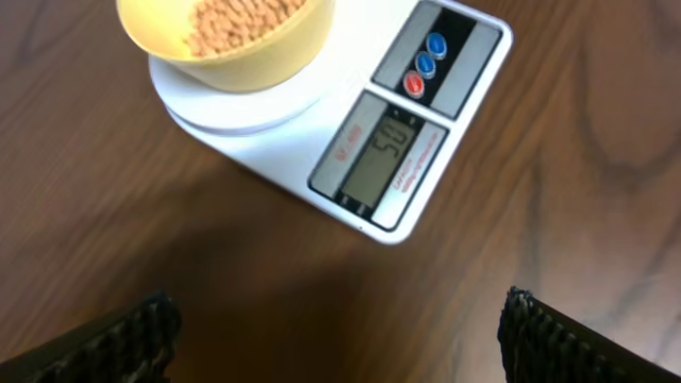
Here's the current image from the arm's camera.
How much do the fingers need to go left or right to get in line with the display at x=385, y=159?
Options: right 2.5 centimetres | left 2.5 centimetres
right 2.5 centimetres
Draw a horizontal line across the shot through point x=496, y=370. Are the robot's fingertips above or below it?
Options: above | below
above
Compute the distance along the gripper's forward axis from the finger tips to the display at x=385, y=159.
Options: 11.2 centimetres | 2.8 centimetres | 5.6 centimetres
11.2 centimetres
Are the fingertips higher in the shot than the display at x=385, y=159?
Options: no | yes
no
